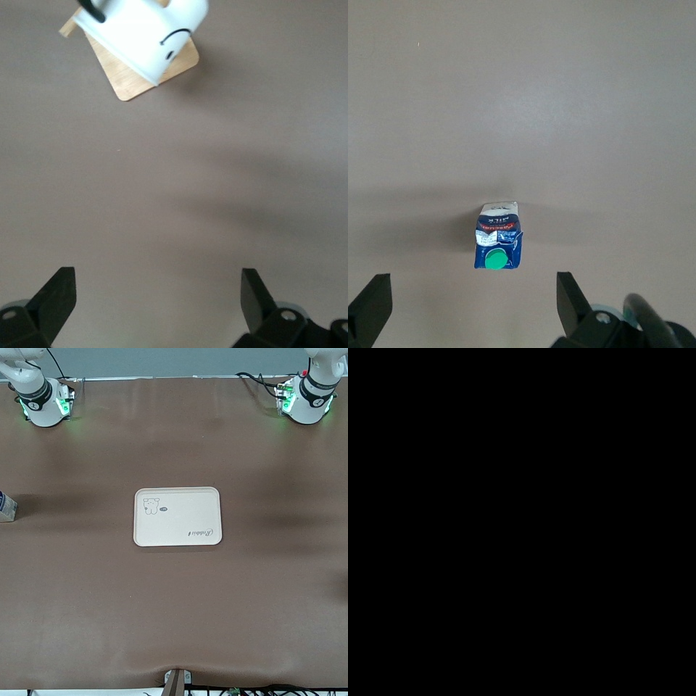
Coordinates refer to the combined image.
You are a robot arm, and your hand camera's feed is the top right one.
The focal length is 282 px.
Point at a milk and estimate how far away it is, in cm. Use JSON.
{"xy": [498, 245], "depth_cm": 41.8}
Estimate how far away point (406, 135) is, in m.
0.600
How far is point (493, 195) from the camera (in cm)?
61.2
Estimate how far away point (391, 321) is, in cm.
65.1
